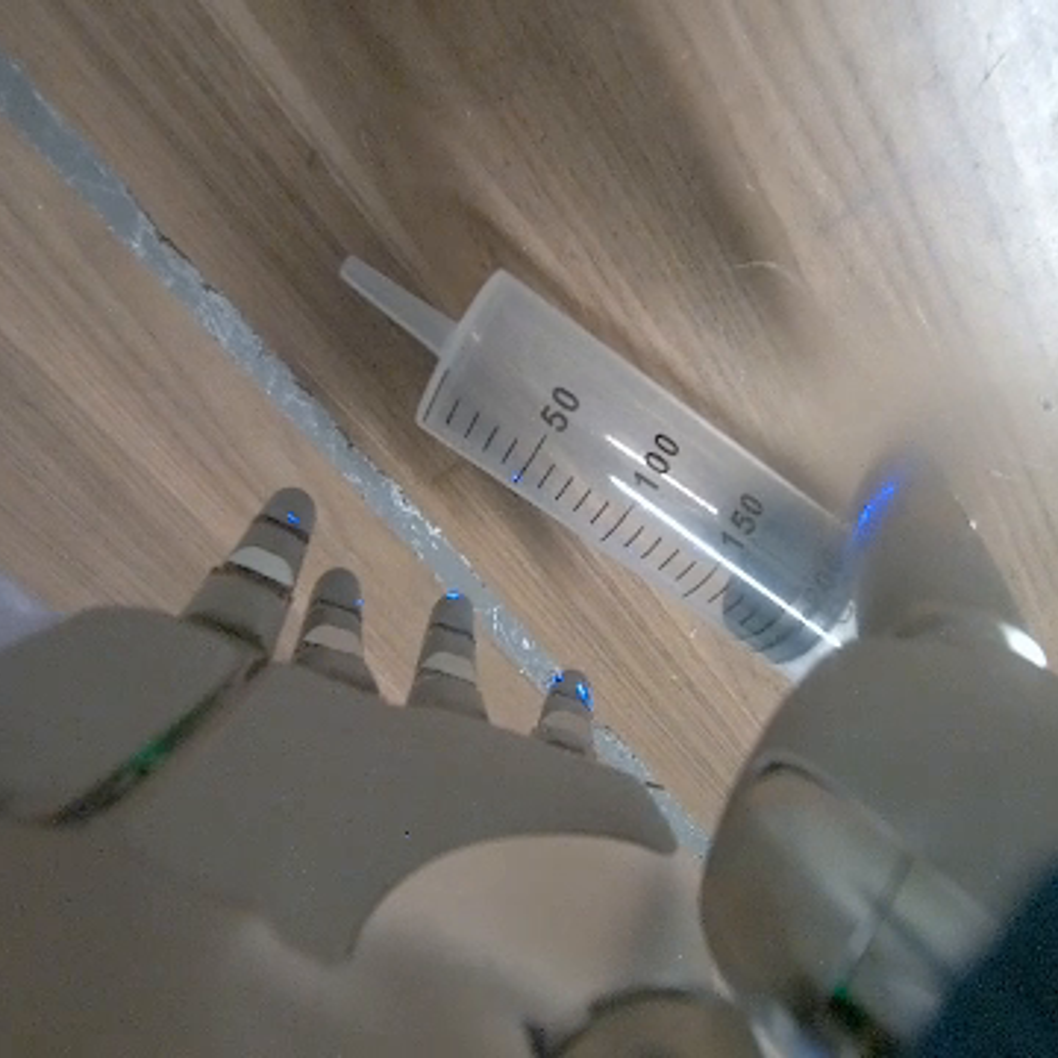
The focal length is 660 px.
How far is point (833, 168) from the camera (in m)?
0.163
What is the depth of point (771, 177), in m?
0.167
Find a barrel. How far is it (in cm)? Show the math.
Location: (639, 492)
Opposite edges: (550, 513), (648, 381)
Size in pixels = √((648 − 550)² + (513 − 381)²) = 164 px
Actual size ≈ 4.4 cm
Distance = focal length × actual size ÷ size in pixels = 660 × 4.4 ÷ 164 = 17.7 cm
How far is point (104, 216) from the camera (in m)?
0.219
